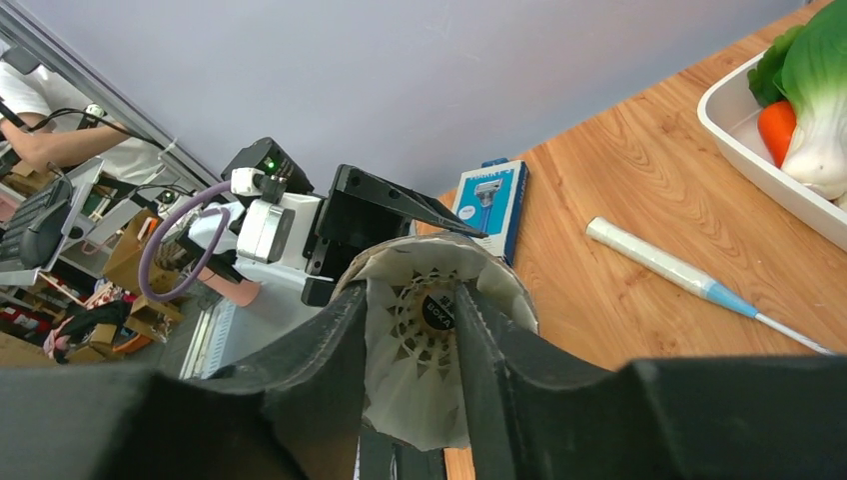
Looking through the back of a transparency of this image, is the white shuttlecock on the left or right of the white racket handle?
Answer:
right
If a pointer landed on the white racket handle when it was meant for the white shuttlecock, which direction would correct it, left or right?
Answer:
left
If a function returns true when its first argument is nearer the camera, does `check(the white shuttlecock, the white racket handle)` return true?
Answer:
yes
